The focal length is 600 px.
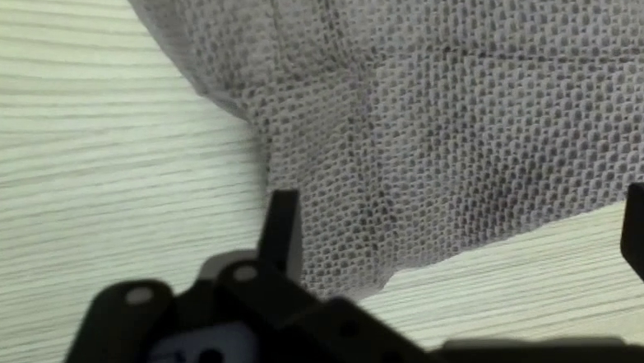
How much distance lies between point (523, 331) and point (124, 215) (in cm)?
26.0

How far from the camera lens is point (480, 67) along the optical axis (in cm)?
24.3

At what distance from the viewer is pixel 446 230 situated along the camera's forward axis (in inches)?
11.94

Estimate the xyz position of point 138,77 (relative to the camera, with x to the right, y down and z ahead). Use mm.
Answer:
(-81, -46, 267)

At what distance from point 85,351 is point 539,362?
6.9 centimetres

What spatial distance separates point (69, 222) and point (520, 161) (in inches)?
8.22

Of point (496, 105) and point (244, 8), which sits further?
point (496, 105)

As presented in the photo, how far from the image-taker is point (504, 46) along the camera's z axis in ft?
0.776

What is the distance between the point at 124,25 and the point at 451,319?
9.92 inches

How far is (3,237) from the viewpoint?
0.284 meters

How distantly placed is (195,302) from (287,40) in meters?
0.140

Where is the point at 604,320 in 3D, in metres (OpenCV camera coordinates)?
(0.193, 0.095, 0.409)

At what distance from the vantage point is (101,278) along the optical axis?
30.4cm

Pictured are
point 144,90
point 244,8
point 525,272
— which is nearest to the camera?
point 244,8

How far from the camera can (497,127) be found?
10.02 inches

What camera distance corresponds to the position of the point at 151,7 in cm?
24.4

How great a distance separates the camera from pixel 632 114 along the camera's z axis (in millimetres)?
240

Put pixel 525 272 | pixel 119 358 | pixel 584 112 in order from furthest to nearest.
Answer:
pixel 525 272 → pixel 584 112 → pixel 119 358

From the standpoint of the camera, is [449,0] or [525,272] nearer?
[449,0]

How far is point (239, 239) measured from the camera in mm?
314

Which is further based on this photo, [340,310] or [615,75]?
[615,75]

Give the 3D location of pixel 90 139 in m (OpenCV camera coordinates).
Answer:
(-0.104, -0.019, 0.273)

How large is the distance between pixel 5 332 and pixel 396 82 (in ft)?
0.733
